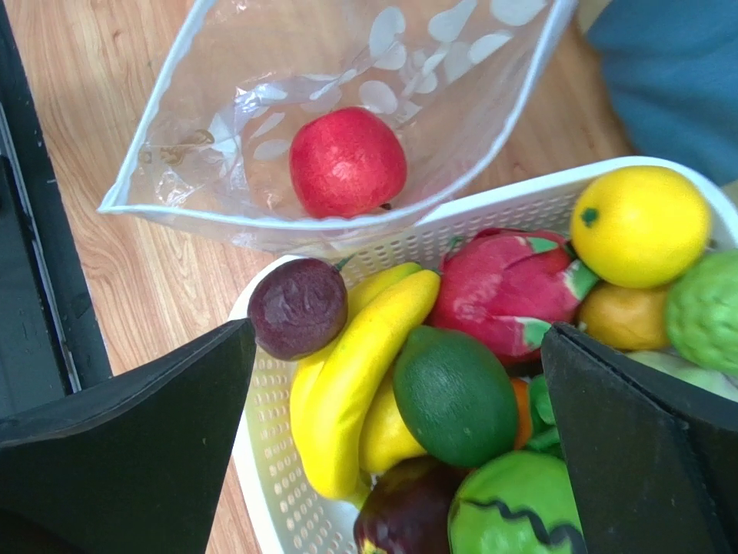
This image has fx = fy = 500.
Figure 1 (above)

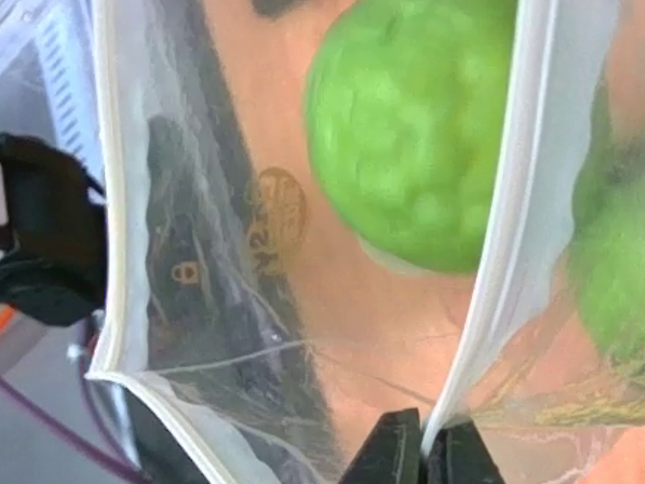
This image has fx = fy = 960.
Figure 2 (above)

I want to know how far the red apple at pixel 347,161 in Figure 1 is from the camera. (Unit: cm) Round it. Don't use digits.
thirty-one centimetres
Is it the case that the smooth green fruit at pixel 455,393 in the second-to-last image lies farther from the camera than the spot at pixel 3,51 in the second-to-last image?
no
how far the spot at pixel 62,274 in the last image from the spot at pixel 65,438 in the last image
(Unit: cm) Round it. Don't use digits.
eighteen centimetres
